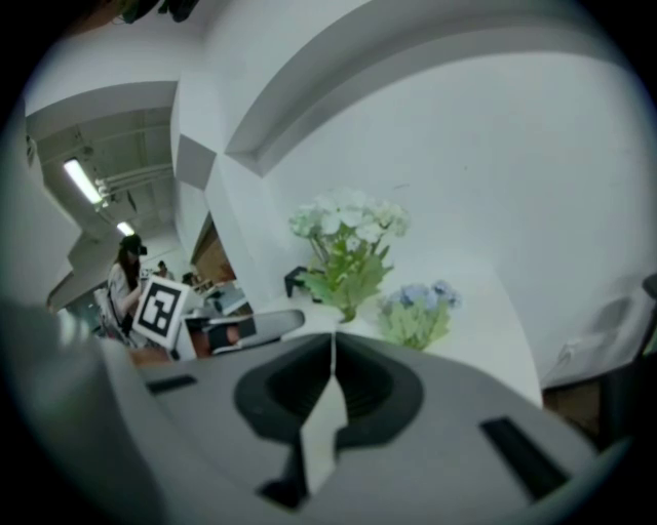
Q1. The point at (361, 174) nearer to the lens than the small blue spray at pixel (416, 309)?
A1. no

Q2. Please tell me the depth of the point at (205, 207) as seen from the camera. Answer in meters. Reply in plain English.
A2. The point at (205, 207) has a depth from the camera of 1.061 meters.

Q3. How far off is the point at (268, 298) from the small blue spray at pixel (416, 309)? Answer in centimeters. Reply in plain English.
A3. The 3D distance between the small blue spray at pixel (416, 309) and the point at (268, 298) comes to 63.9 centimeters.

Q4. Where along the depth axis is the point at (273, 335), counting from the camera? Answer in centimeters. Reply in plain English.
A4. The point at (273, 335) appears at a camera distance of 15.4 centimeters.

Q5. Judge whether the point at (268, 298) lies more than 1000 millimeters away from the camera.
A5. no

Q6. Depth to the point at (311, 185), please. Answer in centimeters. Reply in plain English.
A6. The point at (311, 185) appears at a camera distance of 55.4 centimeters.

